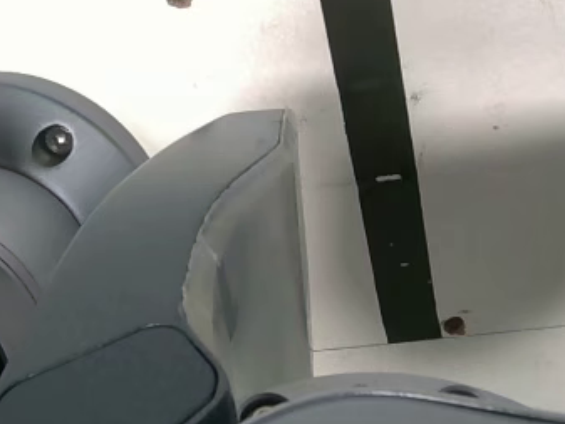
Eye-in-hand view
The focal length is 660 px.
depth from camera for the strip at (378, 134)
In cm, please. Roughly is fine.

21

How far into the scene is pixel (520, 232), counting from the camera? In cm, please. Roughly is fine.

22

Camera-to-pixel (394, 213) range? In cm, please. Roughly is fine.

22

Do you think pixel (114, 330) or pixel (359, 101) is closer to the camera?

pixel (114, 330)

Pixel (507, 330) vs pixel (555, 82), which is nearer the lens?

pixel (555, 82)

Distance of pixel (399, 245) from the lens? In cm, please. Roughly is fine.

23

